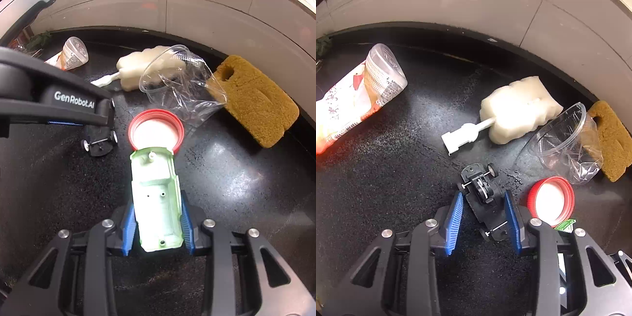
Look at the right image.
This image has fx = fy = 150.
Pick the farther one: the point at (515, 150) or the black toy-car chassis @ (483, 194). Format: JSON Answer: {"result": "point at (515, 150)"}
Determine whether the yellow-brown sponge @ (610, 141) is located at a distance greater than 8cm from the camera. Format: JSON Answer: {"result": true}
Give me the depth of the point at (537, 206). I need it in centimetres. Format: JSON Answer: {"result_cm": 13}
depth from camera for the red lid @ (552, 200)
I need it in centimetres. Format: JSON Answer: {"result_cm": 13}
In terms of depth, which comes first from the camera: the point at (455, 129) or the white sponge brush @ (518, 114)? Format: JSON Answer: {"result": "white sponge brush @ (518, 114)"}
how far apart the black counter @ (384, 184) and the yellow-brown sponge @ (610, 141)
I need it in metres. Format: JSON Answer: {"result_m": 0.26}
